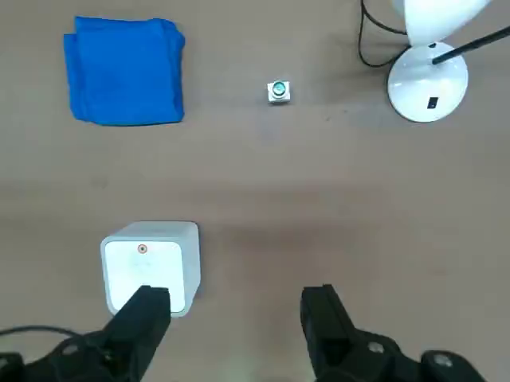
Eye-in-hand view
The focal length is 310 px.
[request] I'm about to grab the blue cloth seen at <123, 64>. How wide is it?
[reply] 20.7 cm.
